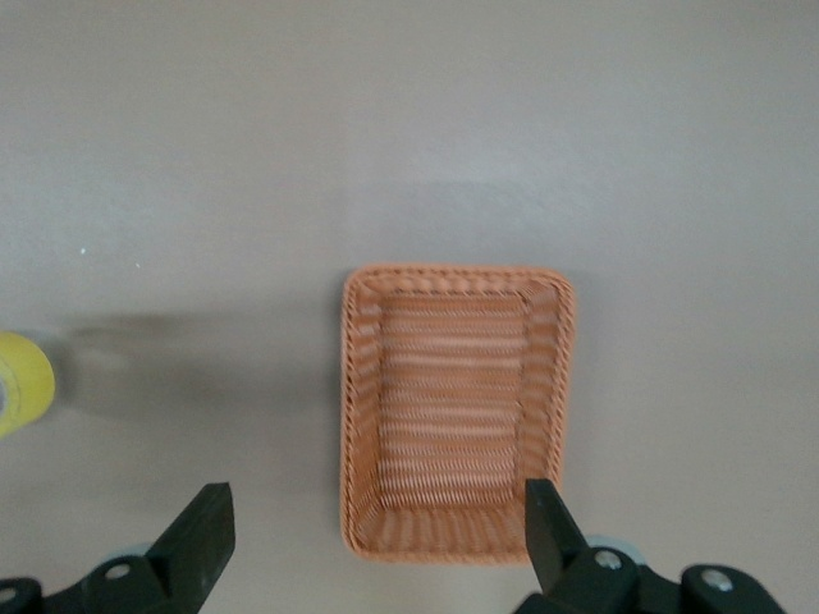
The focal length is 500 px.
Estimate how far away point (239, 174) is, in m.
0.57
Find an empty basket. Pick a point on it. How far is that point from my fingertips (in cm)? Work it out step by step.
Where the fingertips would meet: pixel (380, 489), depth ~ 16.4 cm
Empty basket: pixel (371, 409), depth ~ 58.6 cm
Forward = object depth - fingertip depth = 58.6 - 16.4 = 42.2 cm
Right of the fingertips ~ -3.8 cm
Down from the fingertips ~ 6.0 cm
Total distance = sqrt(forward**2 + right**2 + down**2) = sqrt(42.2**2 + (-3.8)**2 + 6.0**2) = 42.8 cm
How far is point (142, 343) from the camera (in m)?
0.59
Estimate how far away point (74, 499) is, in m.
0.62
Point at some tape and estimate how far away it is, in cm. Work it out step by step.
Pixel: (19, 383)
Edges: (28, 339), (28, 424)
Apparent size = 424 - 339 = 85 px
Real size ~ 9.2 cm
Depth = focal length * real size / apparent size = 500 * 9.2 / 85 = 54.1 cm
